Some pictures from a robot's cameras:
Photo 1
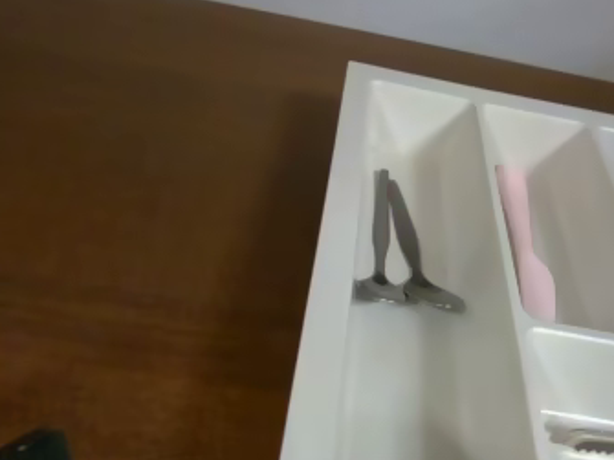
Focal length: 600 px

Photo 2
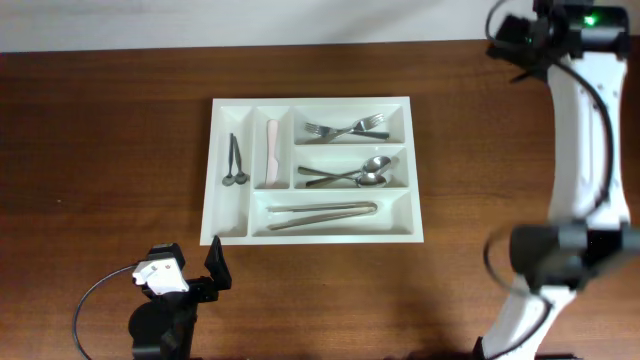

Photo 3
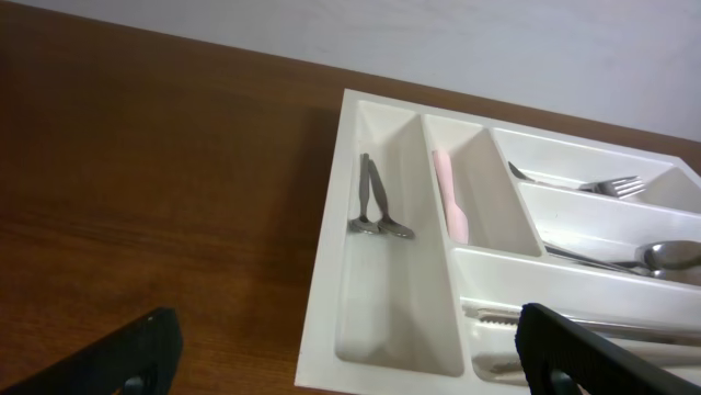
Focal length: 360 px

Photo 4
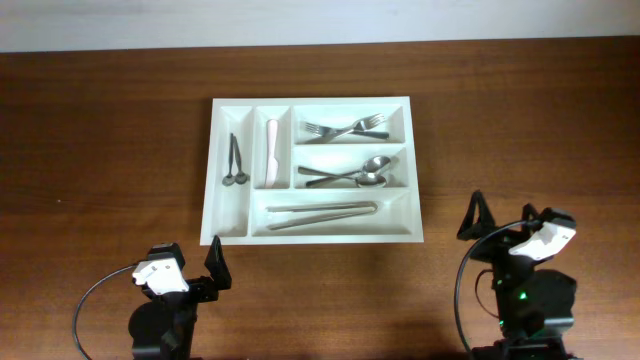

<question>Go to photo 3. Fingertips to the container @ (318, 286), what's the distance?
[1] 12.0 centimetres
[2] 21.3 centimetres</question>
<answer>1</answer>
